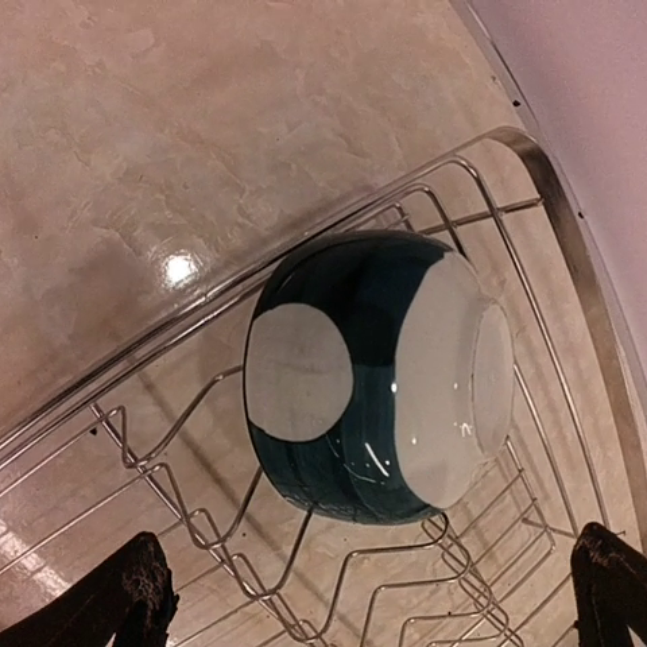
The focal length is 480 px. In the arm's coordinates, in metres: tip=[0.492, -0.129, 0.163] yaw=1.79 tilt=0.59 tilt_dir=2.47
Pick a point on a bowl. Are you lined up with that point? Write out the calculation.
Bowl: pixel (380, 353)
Going straight down, the gripper lands at: (287, 476)
Gap right in the picture: about 0.020 m
Gap up in the picture: about 0.040 m
Picture right, in the arm's axes = (cos(yaw), sin(yaw)) = (cos(1.79), sin(1.79)) = (-0.217, 0.976)
Picture up, in the arm's axes = (-sin(yaw), cos(yaw)) = (-0.976, -0.217)
Move = gap right * picture right + gap up * picture up = 0.020 * (-0.217, 0.976) + 0.040 * (-0.976, -0.217) = (-0.043, 0.011) m
Goal = tip + move = (0.492, -0.129) + (-0.043, 0.011) = (0.449, -0.118) m
Length of the move = sqrt((-0.043)^2 + 0.011^2) = 0.044 m
Lined up (within 0.02 m)? 0.044 >= 0.02, so no
